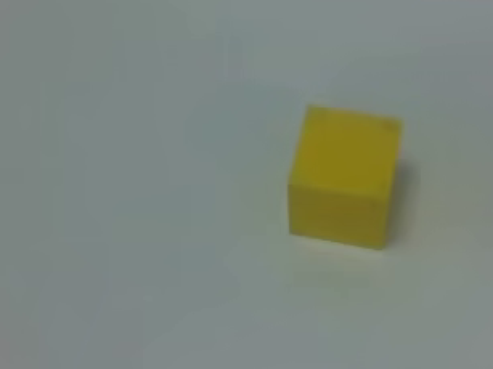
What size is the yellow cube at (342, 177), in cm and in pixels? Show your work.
True size ≈ 5.4 cm
Edges: (333, 239), (352, 111)
Apparent size = √((352 − 333)² + (239 − 111)²) = 129 px
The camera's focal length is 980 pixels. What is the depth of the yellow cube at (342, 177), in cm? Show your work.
Distance from the camera = focal length × true size / apparent size = 980 × 5.4 / 129 = 41.0 cm
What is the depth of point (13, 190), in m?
0.436
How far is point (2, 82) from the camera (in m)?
0.477
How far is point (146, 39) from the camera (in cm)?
49.1
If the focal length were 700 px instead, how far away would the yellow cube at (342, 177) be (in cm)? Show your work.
Distance from the camera = focal length × true size / apparent size = 700 × 5.4 / 129 = 29.3 cm
